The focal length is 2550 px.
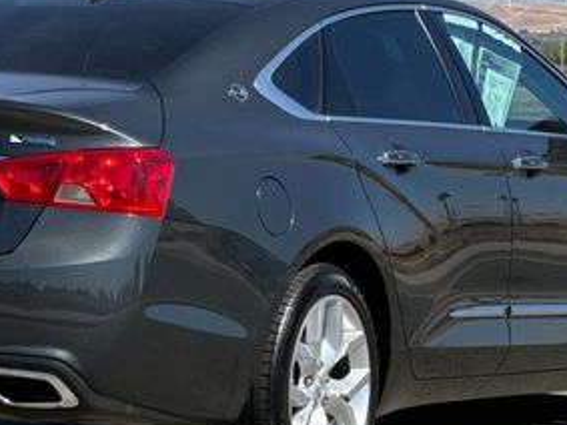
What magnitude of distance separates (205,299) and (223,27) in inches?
42.2

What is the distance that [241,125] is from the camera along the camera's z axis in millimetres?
7562

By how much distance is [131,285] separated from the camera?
7.01 m

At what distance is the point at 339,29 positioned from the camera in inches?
331

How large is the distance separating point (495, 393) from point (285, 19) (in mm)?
1692

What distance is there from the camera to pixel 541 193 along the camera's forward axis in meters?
9.09

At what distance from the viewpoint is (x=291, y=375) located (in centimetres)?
759

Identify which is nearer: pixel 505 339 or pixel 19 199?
pixel 19 199

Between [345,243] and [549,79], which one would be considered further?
[549,79]

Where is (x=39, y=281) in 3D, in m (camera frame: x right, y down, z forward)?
(-0.66, 0.19, 6.91)

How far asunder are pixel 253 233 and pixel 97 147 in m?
0.63

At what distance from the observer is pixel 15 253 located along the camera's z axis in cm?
692

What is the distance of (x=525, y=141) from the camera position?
29.8 feet

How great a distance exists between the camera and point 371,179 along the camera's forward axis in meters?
8.04

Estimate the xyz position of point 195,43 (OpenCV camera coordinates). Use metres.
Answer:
(-0.27, -0.52, 7.78)

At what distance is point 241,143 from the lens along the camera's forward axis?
749 cm

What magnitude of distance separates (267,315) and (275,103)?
0.73m

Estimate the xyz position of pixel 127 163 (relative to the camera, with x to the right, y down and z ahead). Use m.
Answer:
(-0.43, -0.14, 7.04)

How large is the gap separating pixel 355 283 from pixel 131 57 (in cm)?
105

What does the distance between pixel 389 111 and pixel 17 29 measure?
1265mm

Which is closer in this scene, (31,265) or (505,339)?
(31,265)
